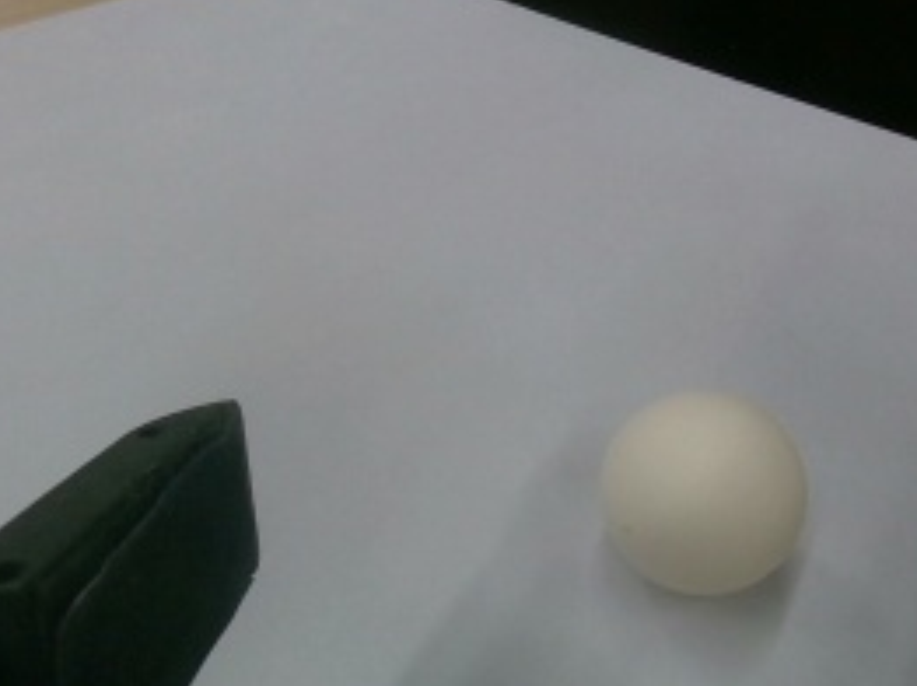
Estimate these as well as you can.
Edge to edge, how wide is the white ball? A rough figure will do.
4 cm.
What's the depth to the white ball? A rough figure will do.
14 cm.
